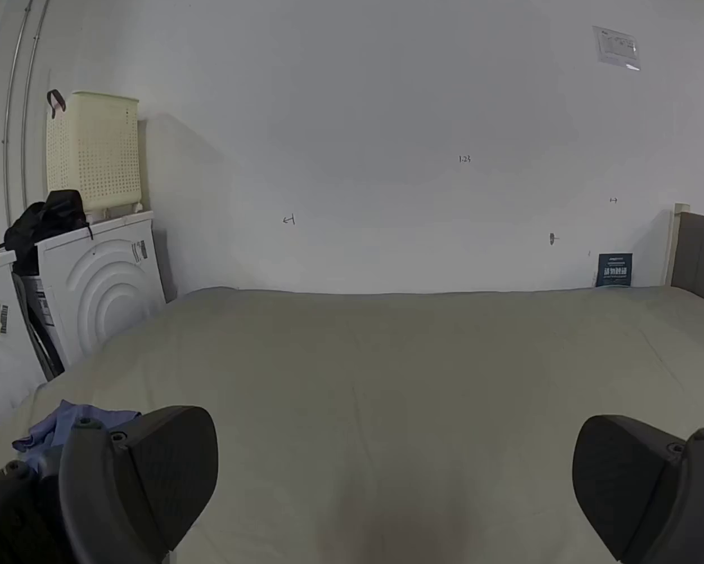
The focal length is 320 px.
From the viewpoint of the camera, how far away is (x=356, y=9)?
34.19 inches

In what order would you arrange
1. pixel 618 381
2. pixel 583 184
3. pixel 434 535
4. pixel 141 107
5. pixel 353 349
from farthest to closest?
pixel 141 107, pixel 583 184, pixel 353 349, pixel 618 381, pixel 434 535

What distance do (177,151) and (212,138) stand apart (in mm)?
190

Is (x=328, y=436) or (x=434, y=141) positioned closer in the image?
(x=328, y=436)

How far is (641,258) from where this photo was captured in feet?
3.047

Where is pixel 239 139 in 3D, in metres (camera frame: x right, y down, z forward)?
(-0.446, -0.532, 1.104)

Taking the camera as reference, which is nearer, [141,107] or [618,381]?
[618,381]

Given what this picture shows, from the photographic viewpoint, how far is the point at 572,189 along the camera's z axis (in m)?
0.928

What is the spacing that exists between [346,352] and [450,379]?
0.250 m

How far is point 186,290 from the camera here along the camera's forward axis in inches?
53.63

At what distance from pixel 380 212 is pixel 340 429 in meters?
0.781

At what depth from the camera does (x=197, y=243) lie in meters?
1.275

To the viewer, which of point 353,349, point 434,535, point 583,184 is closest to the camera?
point 434,535

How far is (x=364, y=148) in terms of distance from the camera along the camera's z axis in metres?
1.033

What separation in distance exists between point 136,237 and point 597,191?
1769 mm

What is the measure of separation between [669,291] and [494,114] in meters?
0.945

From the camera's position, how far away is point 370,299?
3.482 feet

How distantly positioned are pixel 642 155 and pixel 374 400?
131.0 centimetres

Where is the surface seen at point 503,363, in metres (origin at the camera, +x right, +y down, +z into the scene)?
(0.317, 0.178, 0.612)

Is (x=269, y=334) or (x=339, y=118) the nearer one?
(x=269, y=334)

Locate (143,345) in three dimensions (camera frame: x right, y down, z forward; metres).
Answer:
(-0.604, 0.186, 0.794)

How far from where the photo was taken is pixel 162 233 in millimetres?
1298

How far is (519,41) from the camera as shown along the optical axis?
2.624 ft
